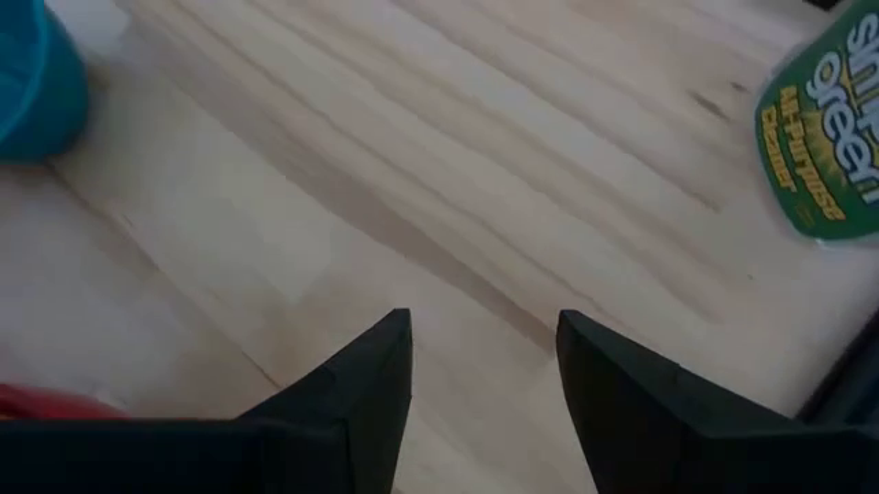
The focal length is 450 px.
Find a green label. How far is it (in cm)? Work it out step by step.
Location: (816, 115)
Edges: (817, 40), (817, 238)
Apparent size = 238 − 40 = 198 px
Real size ≈ 9.5 cm
Depth = focal length × real size ÷ apparent size = 450 × 9.5 ÷ 198 = 21.6 cm
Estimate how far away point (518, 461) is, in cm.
26.1
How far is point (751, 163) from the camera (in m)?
0.26
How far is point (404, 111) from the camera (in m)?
0.31
